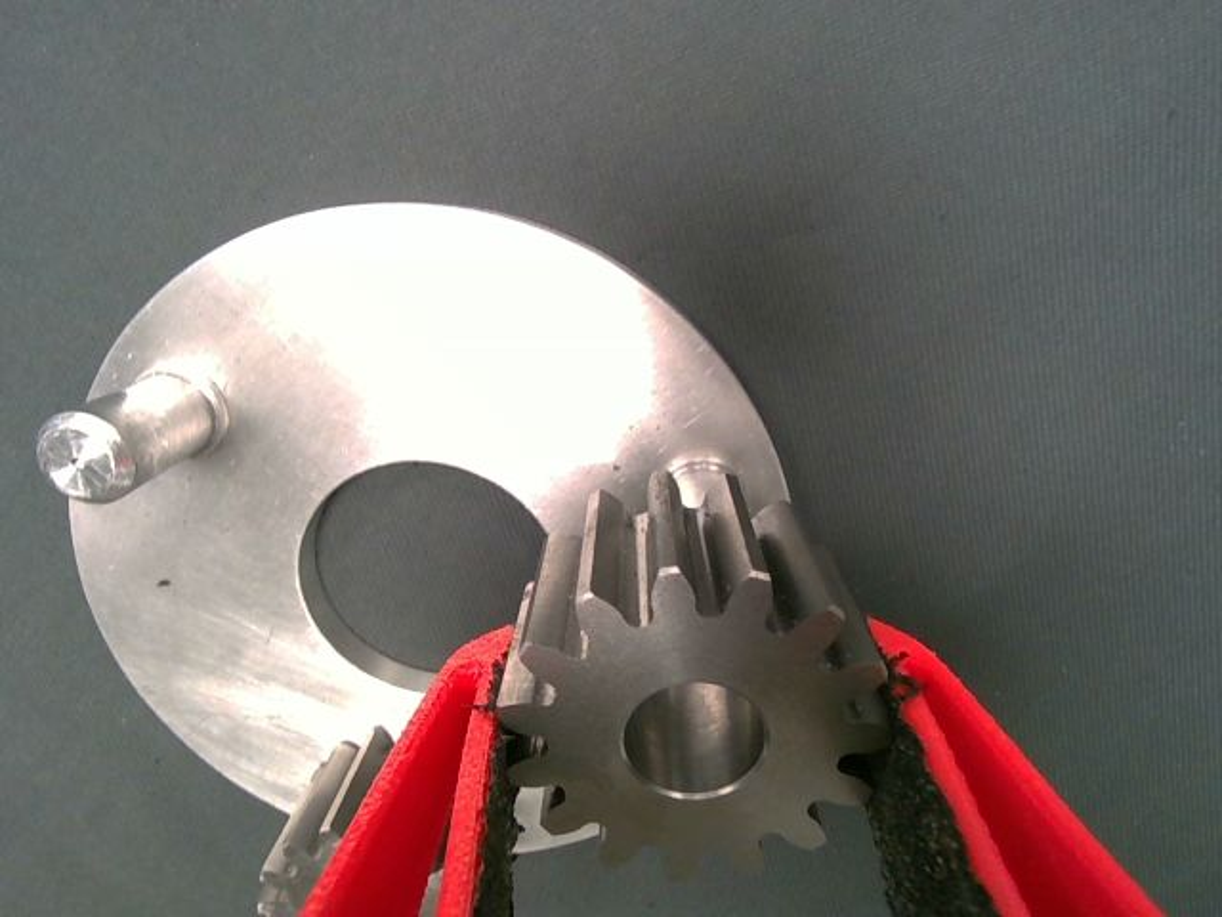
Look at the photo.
Calculate the distance from the disc to the bare pin. Answer in cm. No need to be exact. Don't use digits. Answer: four centimetres
How long is the bare pin, measured along its longest visible side? Answer in cm. No need to be exact. Don't use digits. Answer: three centimetres
What distance is the disc from the camera at? Answer in cm. No need to be exact. Don't use digits. Answer: twelve centimetres
